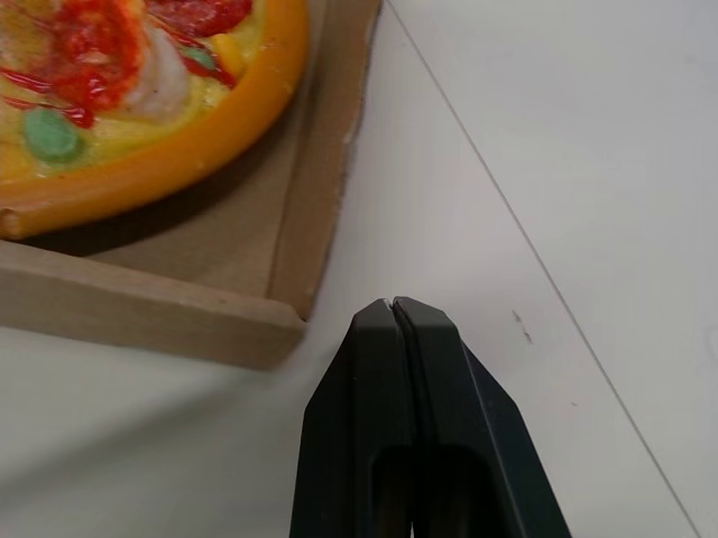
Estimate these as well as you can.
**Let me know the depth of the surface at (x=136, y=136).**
10.9 centimetres.

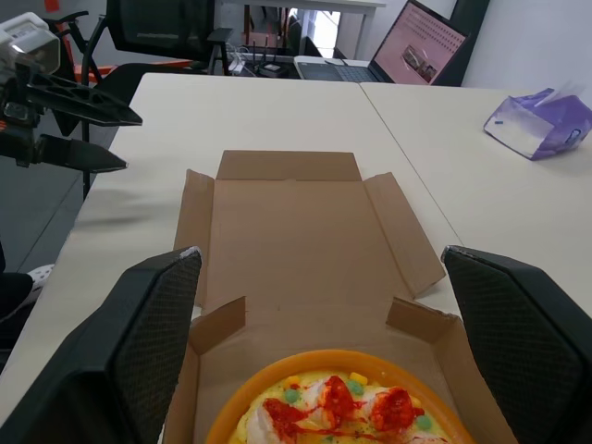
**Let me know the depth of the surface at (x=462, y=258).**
9.3 centimetres.

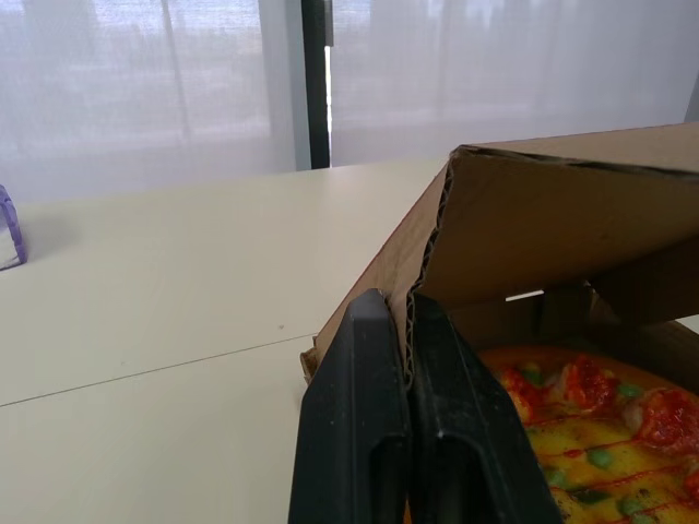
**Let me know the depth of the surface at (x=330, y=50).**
73.9 centimetres.

